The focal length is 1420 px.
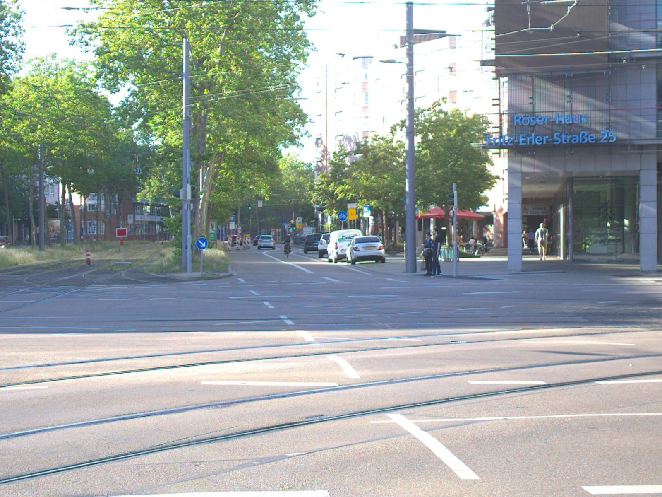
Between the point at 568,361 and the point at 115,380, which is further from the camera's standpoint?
the point at 568,361

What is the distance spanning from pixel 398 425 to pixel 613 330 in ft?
40.8

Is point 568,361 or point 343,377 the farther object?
point 568,361

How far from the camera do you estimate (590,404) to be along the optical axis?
12934 mm

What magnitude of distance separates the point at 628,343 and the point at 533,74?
3588 cm

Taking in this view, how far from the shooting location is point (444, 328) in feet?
78.9

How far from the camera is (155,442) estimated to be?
10767 millimetres

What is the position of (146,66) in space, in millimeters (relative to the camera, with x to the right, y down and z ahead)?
(-7605, -7445, 58374)

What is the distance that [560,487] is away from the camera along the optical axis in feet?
28.7

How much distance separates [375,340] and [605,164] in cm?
3528

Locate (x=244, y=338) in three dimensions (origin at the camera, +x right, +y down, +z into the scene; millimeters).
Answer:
(-1323, 1361, 21702)

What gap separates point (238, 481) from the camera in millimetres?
9052

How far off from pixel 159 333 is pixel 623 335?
24.1ft

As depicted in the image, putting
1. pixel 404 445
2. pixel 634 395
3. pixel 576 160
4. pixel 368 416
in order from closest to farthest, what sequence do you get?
pixel 404 445
pixel 368 416
pixel 634 395
pixel 576 160

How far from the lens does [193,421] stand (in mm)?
11944

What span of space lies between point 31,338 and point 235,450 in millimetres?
11834

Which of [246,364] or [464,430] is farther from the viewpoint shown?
[246,364]

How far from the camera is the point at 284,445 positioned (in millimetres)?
10643

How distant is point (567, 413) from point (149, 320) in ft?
49.4

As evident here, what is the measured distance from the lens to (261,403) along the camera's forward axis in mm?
13087

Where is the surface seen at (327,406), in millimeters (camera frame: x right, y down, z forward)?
(-31, 1436, 13015)

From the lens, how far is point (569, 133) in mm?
55446

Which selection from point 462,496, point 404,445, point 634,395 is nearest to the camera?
point 462,496
